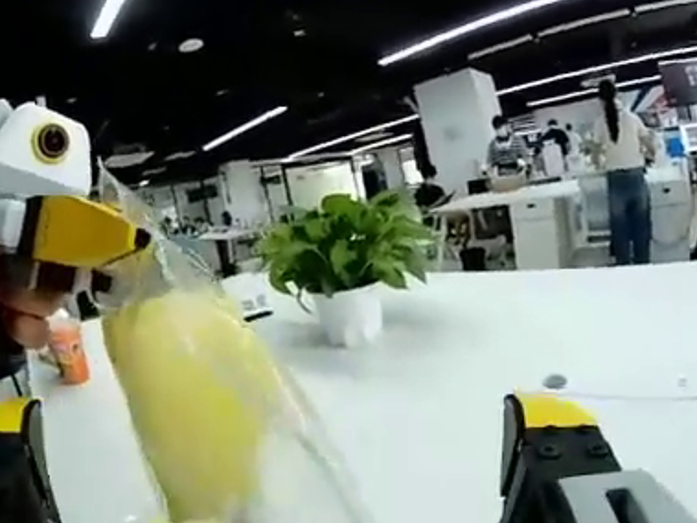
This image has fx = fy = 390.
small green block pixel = not in the image
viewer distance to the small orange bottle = 28.3 inches
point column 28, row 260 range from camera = 4.9 inches
